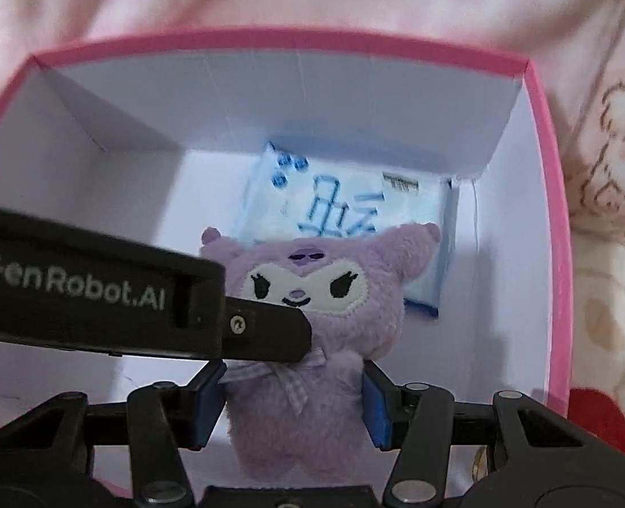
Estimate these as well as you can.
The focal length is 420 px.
**Question:** Using depth, how far is the spot at (321, 75) from the spot at (295, 133)?
**Answer:** approximately 4.5 centimeters

**Question:** What depth does the camera see the spot at (410, 81) at?
**Answer:** approximately 19.0 centimeters

**Question:** What's the depth to the spot at (295, 133)?
**Answer:** approximately 23.9 centimeters

**Question:** In terms of depth, which comes first from the camera: the spot at (533, 93) or the spot at (555, 318)?
**Answer:** the spot at (555, 318)

**Question:** Depth of the spot at (412, 102) from the viewer?
**Answer:** approximately 20.2 centimeters

